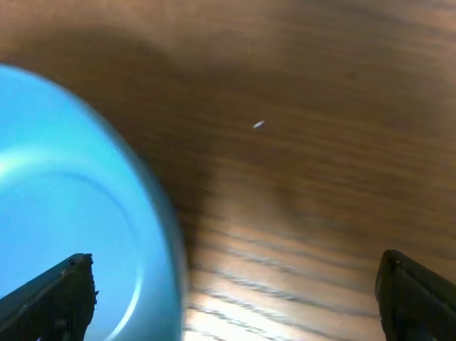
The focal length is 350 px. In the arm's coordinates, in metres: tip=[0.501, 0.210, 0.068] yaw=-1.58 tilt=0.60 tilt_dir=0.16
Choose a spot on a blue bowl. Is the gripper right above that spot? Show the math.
Blue bowl: pixel (15, 185)
Where the gripper would land: (243, 236)
Error right in the image ≈ -0.119 m
Error up in the image ≈ 0.024 m
Image right, in the arm's axes = (cos(yaw), sin(yaw)) = (cos(-1.58), sin(-1.58)) = (-0.009, -1.000)
Image up, in the arm's axes = (-sin(yaw), cos(yaw)) = (1.000, -0.009)
Move = error right × image right + error up × image up = -0.119 × (-0.009, -1.000) + 0.024 × (1.000, -0.009) = (0.025, 0.119) m
Goal = tip + move = (0.501, 0.210) + (0.025, 0.119) = (0.526, 0.329) m
Distance to move = √(0.025² + 0.119²) = 0.122 m
Lined up (within 0.02 m)? 0.122 ≥ 0.02, so no
